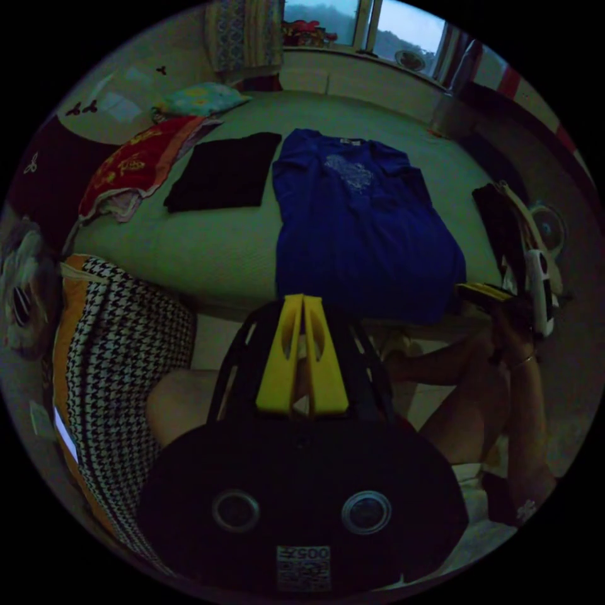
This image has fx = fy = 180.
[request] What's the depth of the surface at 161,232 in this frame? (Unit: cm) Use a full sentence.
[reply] In camera coordinates, the surface at 161,232 has a depth of 49.9 centimetres.
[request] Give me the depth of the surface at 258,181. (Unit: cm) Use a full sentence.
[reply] The surface at 258,181 lies at roughly 54.6 centimetres from the camera.
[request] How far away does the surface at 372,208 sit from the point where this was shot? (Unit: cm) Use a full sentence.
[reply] Seen from the camera, the surface at 372,208 lies at a depth of 52.4 centimetres.
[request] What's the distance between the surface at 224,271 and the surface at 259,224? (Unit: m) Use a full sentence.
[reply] The real-world distance between the surface at 224,271 and the surface at 259,224 is approximately 0.185 metres.
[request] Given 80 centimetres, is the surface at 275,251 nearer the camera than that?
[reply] yes
